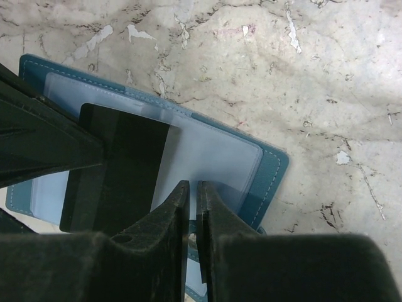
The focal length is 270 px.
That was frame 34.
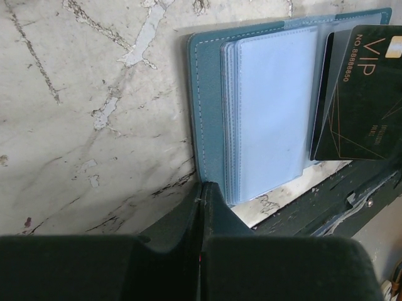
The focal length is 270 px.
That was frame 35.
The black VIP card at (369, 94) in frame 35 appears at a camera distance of 15 centimetres.
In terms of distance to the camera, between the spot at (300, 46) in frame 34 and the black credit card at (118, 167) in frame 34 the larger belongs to the black credit card at (118, 167) in frame 34.
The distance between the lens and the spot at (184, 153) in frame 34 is 15 centimetres.
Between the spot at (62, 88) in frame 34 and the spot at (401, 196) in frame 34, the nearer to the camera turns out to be the spot at (401, 196) in frame 34.
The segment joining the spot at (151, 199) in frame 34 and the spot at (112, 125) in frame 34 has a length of 5 centimetres.
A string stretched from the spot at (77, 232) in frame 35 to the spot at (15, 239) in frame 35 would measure 10 centimetres.
